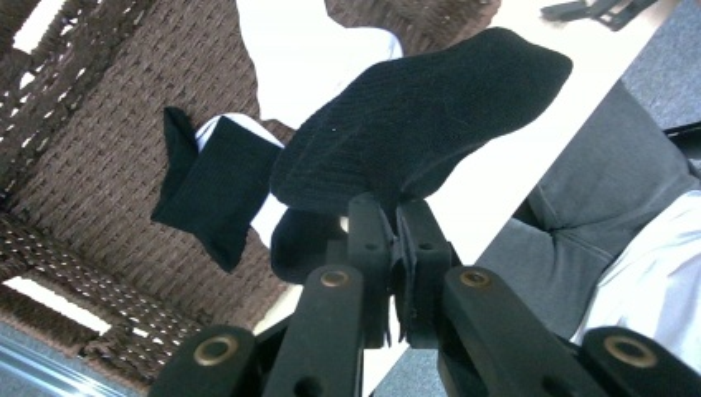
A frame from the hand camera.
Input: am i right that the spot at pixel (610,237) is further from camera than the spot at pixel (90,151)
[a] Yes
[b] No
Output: [a]
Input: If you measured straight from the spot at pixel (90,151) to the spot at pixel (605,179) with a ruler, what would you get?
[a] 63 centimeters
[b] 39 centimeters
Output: [a]
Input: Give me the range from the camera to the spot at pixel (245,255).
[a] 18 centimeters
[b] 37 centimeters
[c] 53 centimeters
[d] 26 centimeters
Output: [b]
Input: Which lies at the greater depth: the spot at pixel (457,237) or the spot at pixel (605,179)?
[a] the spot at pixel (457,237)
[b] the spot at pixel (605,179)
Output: [b]
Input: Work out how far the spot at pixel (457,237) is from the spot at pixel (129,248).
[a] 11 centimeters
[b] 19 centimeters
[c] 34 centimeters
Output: [c]
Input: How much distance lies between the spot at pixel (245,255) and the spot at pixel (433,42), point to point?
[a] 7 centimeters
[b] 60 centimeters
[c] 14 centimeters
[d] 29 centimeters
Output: [d]
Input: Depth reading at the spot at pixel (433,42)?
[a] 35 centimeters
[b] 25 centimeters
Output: [a]
